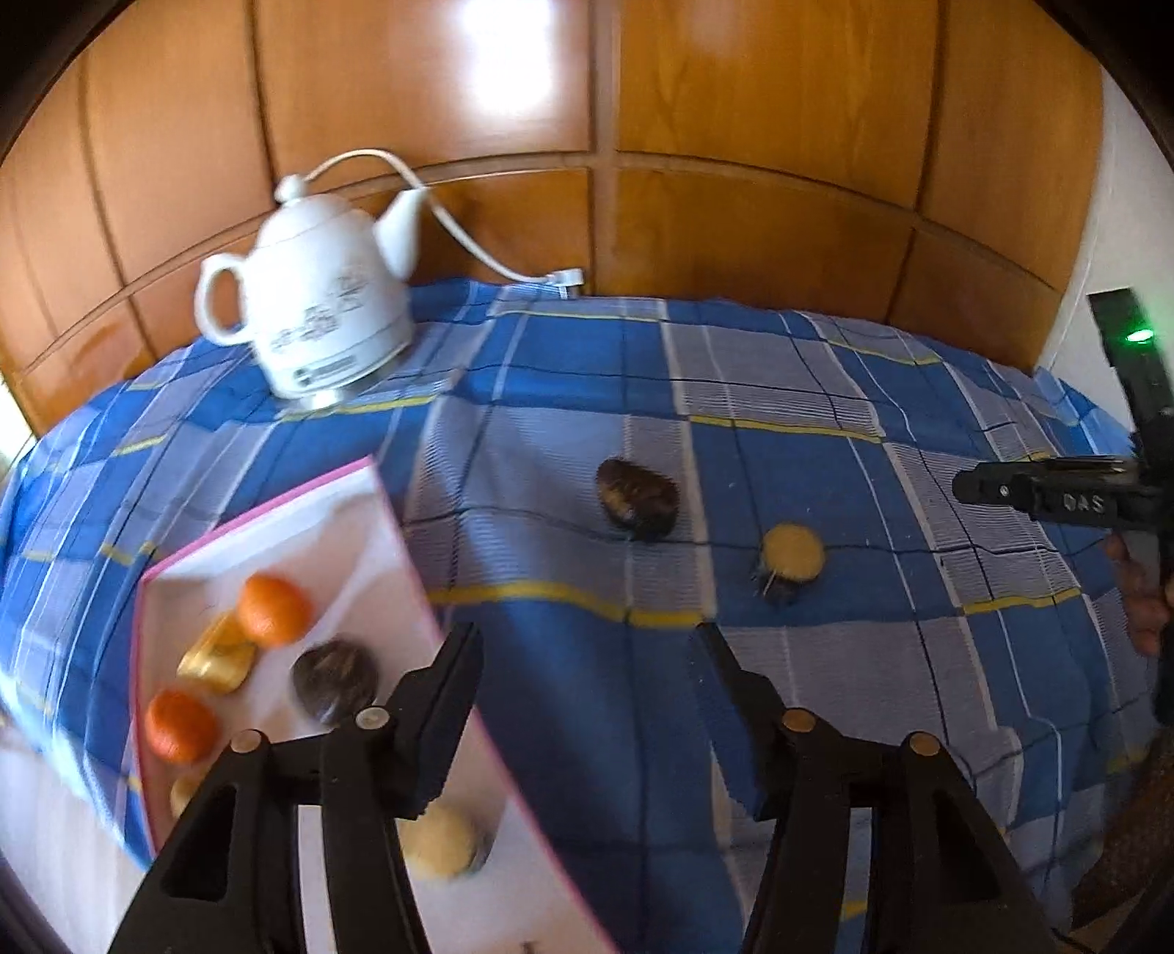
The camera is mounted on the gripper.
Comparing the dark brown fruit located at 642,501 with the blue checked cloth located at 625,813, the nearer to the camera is the blue checked cloth.
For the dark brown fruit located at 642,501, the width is 4.4 centimetres.
